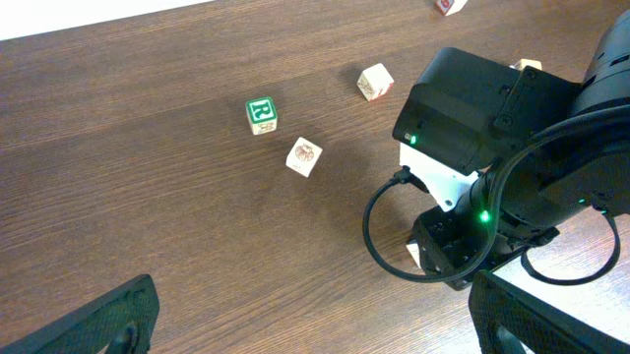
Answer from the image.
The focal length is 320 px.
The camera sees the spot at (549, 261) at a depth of 39.5 cm.
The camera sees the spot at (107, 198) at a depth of 34.5 cm.
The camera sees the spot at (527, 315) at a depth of 7.1 cm.
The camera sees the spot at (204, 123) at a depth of 38.4 cm.
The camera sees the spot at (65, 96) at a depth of 37.0 cm.
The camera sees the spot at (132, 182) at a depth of 35.3 cm.
